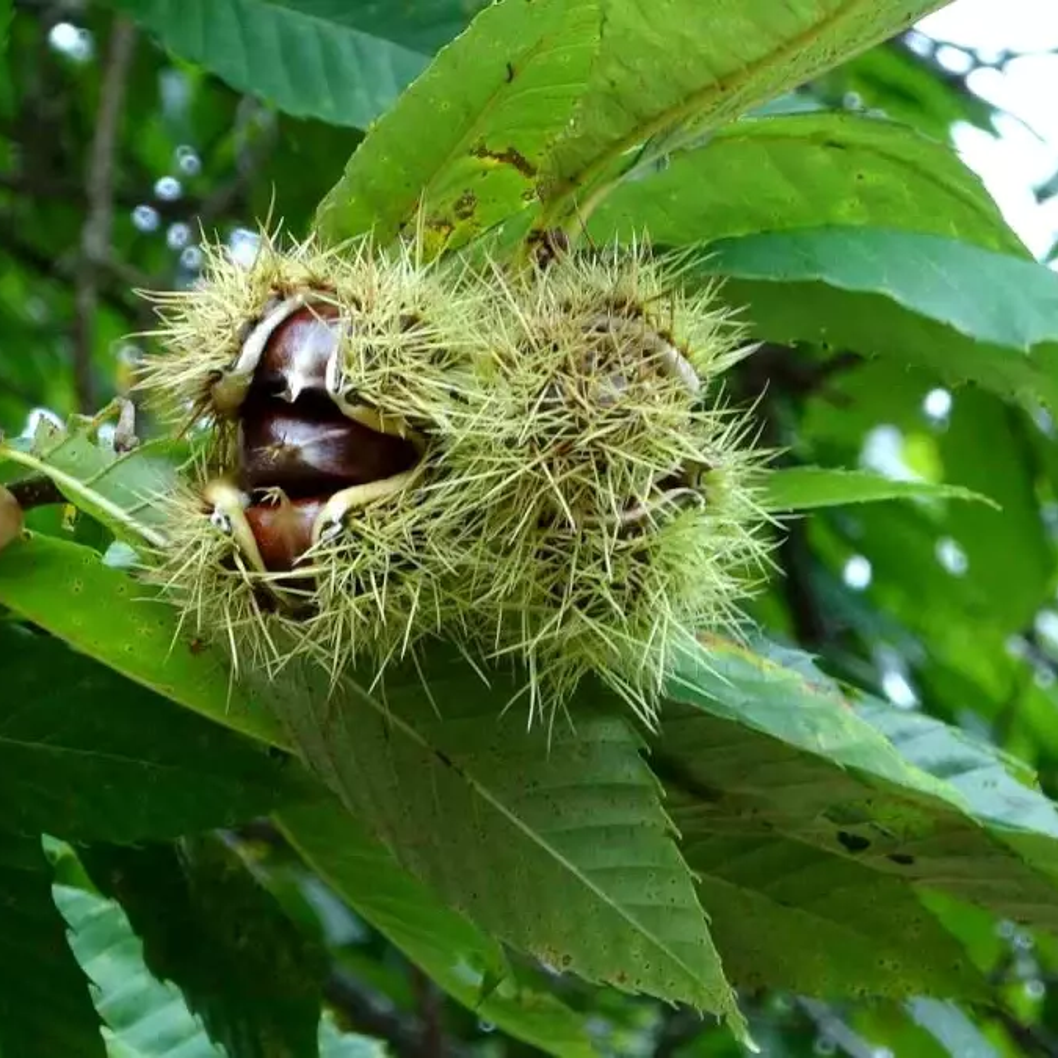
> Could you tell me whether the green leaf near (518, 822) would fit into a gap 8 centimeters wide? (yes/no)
yes
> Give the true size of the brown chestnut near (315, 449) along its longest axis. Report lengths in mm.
~32 millimeters
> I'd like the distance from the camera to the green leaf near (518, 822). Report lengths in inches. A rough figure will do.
~19 inches
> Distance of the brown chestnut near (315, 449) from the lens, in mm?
~447 millimeters
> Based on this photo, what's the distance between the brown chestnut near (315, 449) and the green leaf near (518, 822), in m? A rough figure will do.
~0.09 meters
